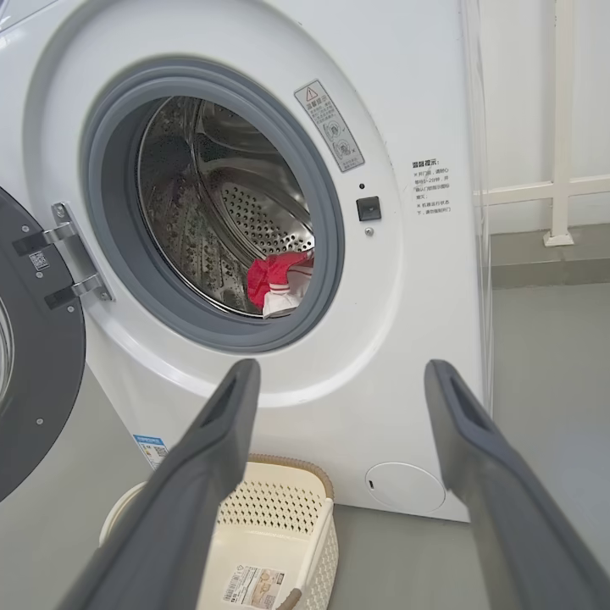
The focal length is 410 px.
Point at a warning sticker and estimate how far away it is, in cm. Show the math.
Location: (313, 96)
Endpoints: (306, 85), (356, 167)
Span in pixels = √((356 − 306)² + (167 − 85)²) = 96 px
True span ≈ 8.1 cm
Depth = focal length × true span / span in pixels = 410 × 8.1 / 96 = 34.6 cm
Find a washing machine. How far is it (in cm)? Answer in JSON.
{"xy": [211, 138], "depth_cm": 70.5}
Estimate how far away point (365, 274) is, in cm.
42.2
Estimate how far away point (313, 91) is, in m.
0.35
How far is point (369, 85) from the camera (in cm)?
31.9
